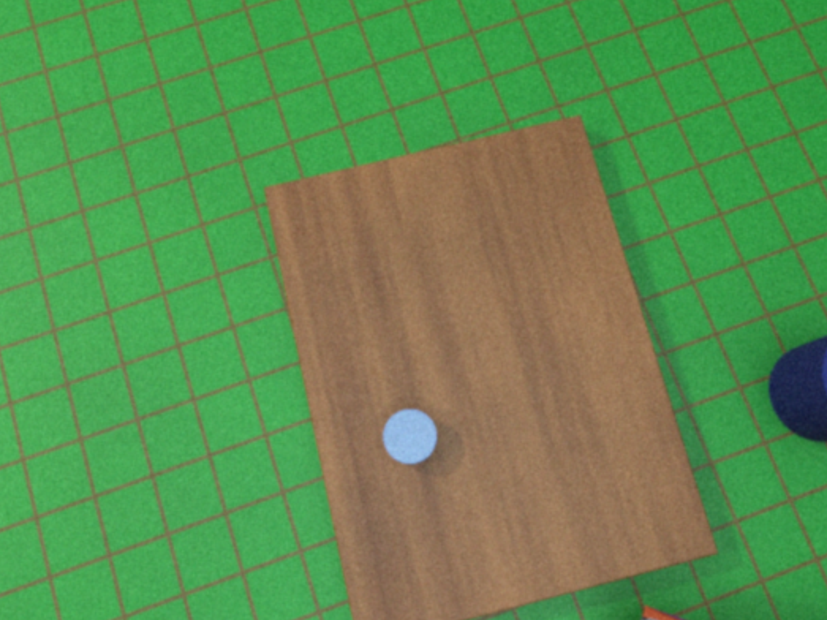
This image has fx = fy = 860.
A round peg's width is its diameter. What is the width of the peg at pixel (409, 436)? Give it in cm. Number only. 1.7
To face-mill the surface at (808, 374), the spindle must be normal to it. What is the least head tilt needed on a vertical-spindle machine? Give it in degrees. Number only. 90
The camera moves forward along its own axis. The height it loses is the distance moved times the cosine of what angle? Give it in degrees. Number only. 12
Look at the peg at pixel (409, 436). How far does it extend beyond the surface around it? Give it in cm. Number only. 1.0
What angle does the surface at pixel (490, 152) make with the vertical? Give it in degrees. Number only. 90
